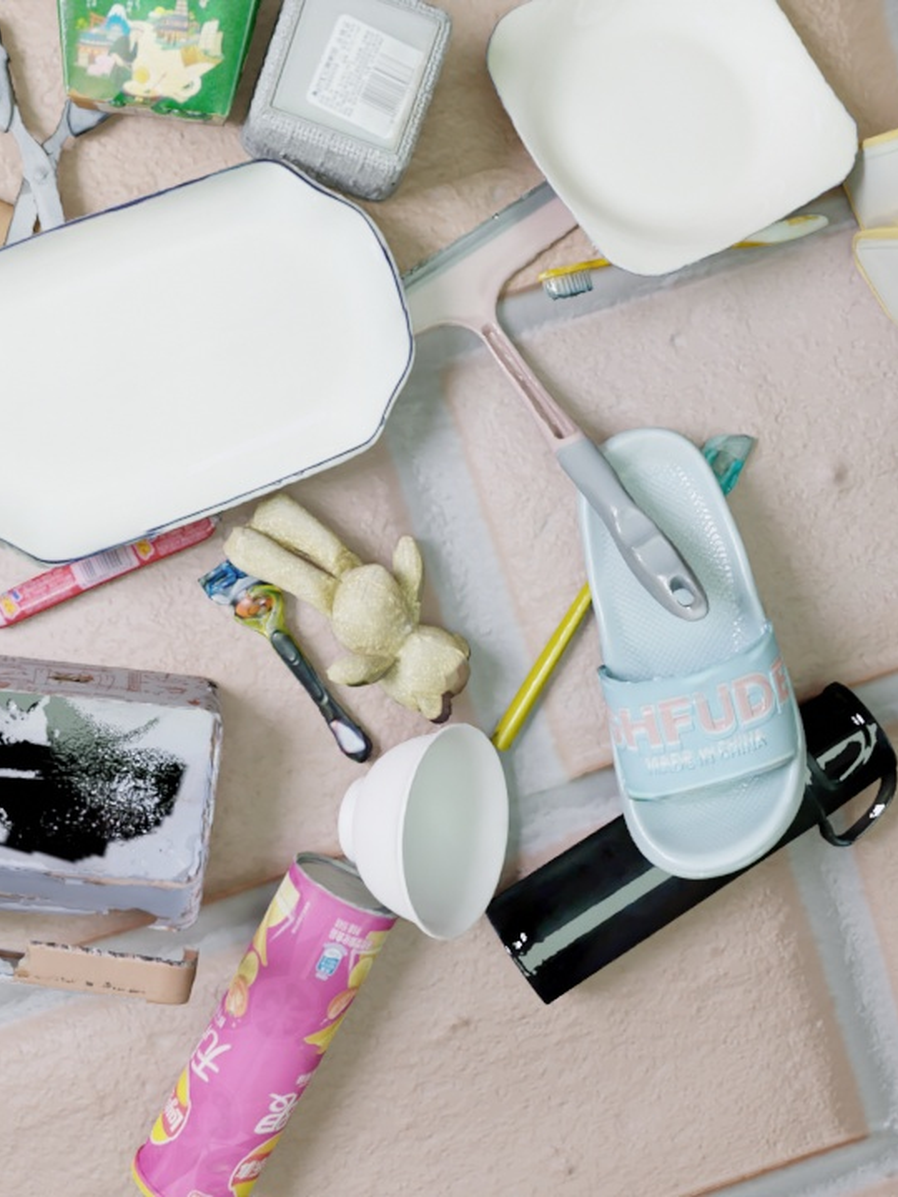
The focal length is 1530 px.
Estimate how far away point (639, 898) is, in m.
0.841
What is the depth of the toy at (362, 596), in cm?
83.8
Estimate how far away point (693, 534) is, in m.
0.864
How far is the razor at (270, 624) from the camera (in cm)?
86.1
